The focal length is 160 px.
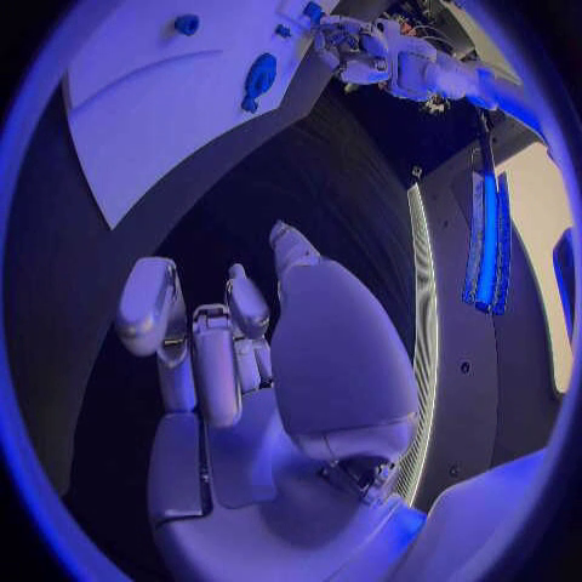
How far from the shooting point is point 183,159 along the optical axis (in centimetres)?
16.8

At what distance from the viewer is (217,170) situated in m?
0.286

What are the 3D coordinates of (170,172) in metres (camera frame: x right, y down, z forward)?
(-0.150, -0.122, 0.159)

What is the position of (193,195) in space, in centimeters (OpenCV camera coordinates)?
(-17.5, -14.3, 26.0)

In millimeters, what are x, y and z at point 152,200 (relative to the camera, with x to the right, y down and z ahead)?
(-173, -93, 157)

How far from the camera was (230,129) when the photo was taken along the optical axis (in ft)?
0.721

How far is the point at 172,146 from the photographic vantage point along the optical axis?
133 mm

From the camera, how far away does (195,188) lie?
0.251m

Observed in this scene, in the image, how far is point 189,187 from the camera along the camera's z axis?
0.230 meters

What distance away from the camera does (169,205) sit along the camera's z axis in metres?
0.203

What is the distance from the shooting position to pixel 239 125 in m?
0.235

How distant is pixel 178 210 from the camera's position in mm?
239
